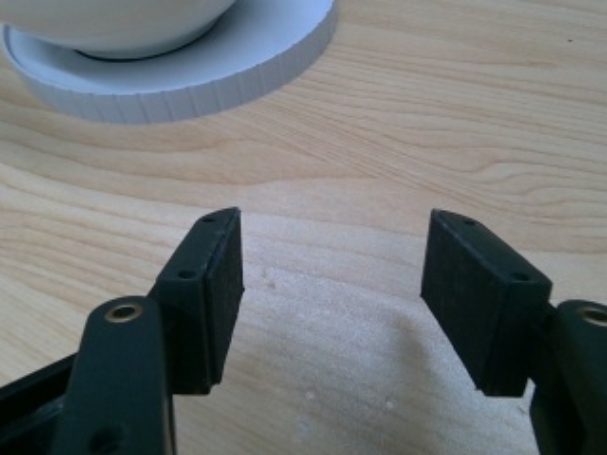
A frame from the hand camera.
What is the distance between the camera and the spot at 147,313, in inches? 2.6 in
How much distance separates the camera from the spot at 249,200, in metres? 0.148 m
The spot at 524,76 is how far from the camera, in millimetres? 182 mm
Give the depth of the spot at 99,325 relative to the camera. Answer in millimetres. 64 mm
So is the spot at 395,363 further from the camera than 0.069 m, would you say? yes
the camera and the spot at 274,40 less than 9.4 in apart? yes
